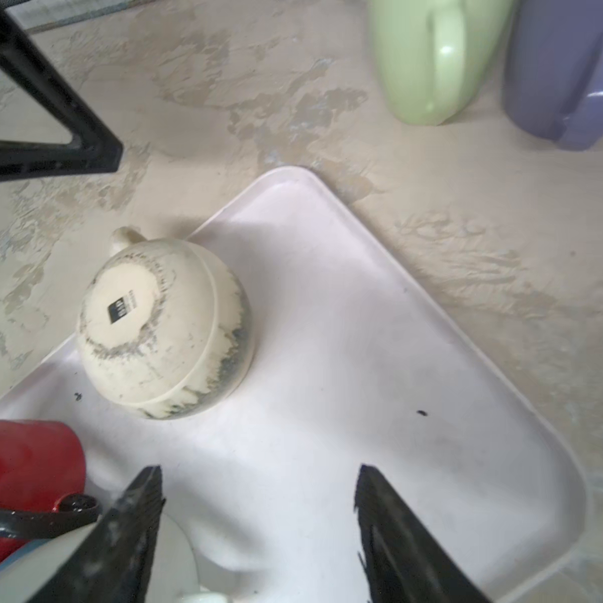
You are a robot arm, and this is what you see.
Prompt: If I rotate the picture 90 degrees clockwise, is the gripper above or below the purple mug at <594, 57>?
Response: above

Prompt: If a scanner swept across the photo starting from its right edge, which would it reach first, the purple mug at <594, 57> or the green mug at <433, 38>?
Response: the purple mug

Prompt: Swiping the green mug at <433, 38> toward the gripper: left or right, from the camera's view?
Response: left

